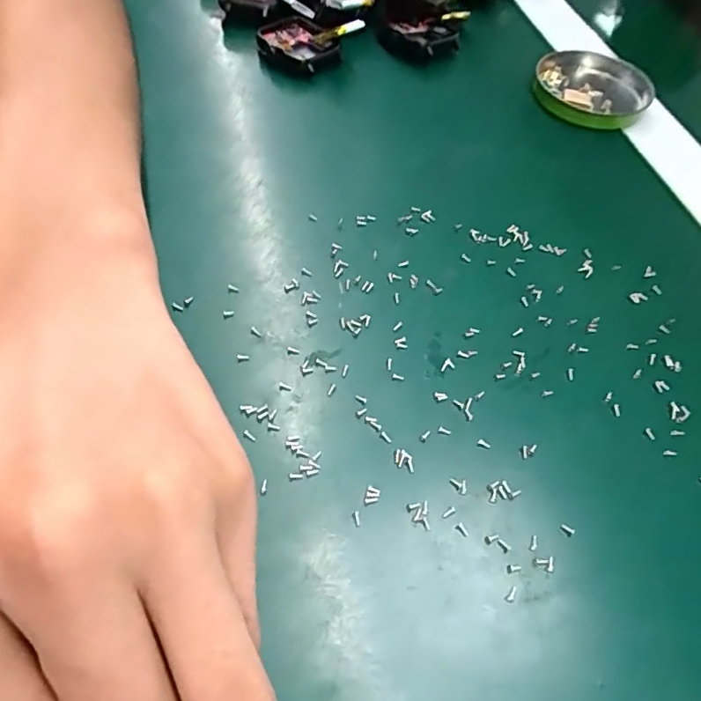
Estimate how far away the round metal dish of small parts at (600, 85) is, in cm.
31.9
